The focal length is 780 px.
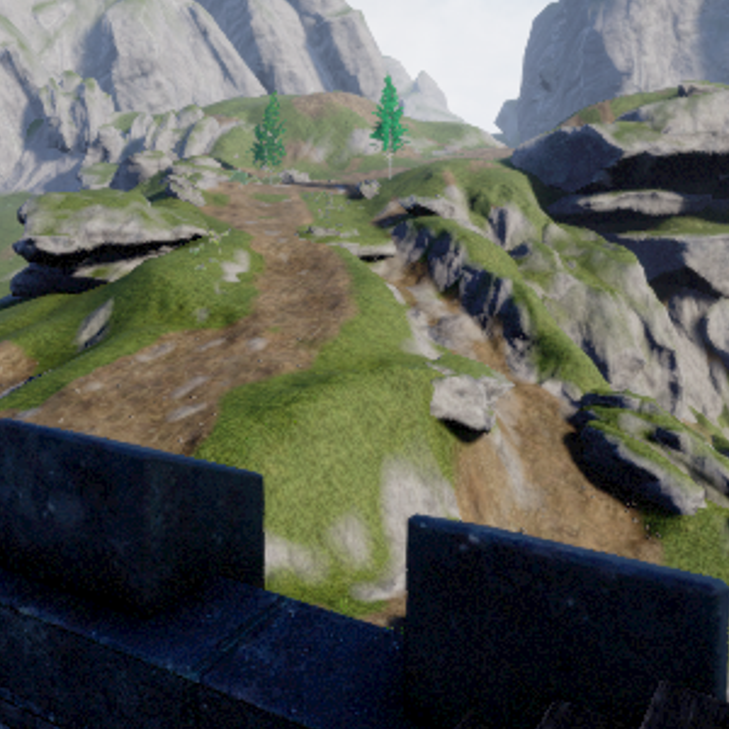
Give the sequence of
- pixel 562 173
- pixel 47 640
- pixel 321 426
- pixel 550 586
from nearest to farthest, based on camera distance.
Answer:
pixel 550 586, pixel 47 640, pixel 321 426, pixel 562 173

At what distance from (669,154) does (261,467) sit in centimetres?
5204

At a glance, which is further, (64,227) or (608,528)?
(64,227)

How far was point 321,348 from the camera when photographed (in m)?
41.4

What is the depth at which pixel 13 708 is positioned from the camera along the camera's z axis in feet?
16.8

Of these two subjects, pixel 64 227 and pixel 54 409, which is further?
pixel 64 227

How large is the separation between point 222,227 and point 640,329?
110 ft

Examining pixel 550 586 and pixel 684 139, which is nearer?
pixel 550 586

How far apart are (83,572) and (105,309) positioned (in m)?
46.4

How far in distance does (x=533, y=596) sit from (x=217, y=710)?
1.77 meters

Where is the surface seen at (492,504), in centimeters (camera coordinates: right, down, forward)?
(591, 616, 3800)

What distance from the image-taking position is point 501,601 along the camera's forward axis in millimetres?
3750

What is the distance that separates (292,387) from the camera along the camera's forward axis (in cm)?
3620

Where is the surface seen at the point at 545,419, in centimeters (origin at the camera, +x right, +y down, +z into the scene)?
(991, 268, 4400)

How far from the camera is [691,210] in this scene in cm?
7127

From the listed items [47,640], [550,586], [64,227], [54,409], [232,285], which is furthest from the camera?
[64,227]

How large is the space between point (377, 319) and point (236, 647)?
4125 centimetres

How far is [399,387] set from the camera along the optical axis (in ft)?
121

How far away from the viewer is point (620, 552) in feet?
123

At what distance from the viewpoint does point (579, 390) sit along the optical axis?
4573 cm

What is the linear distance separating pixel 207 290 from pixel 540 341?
21.0 meters

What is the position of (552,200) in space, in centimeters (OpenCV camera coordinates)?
(1812, -1600, 7342)

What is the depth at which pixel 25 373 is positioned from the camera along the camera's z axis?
46097 mm
